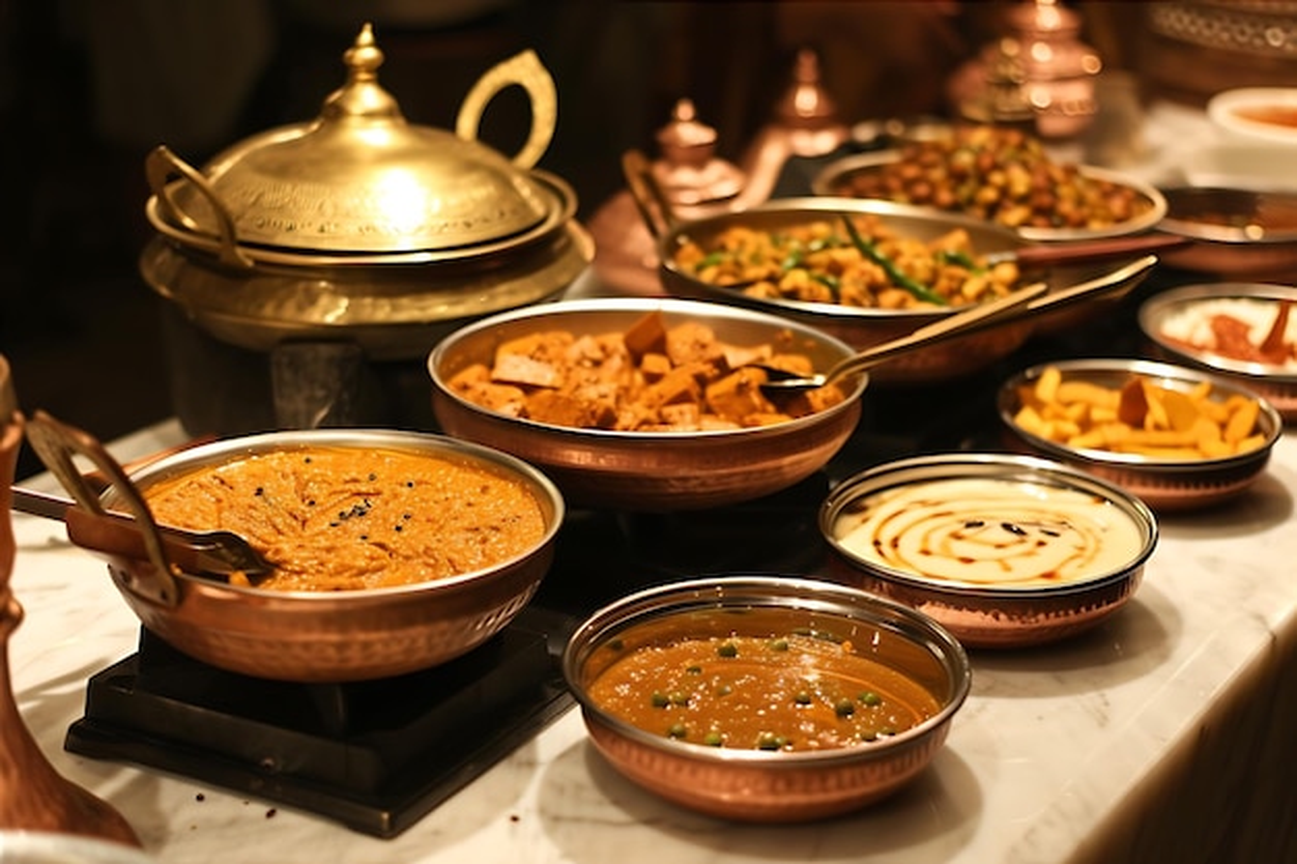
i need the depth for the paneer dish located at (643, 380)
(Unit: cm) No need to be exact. The paneer dish located at (643, 380) sits about 176 cm away.
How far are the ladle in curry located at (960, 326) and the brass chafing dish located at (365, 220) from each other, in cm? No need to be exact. Close to 41 cm.
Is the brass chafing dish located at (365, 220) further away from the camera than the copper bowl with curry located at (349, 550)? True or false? true
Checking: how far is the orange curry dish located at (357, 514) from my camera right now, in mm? The orange curry dish located at (357, 514) sits about 1525 mm away.
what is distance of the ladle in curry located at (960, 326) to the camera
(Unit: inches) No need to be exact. Somewhere near 71 in.
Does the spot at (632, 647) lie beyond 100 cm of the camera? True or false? true
